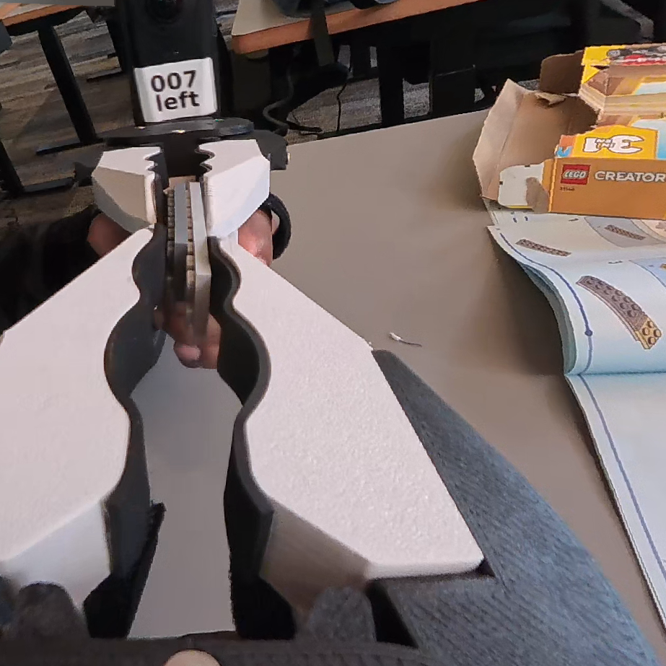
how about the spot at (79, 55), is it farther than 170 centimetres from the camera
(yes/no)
yes
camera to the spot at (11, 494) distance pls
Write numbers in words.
six centimetres
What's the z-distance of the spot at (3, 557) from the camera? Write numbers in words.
six centimetres
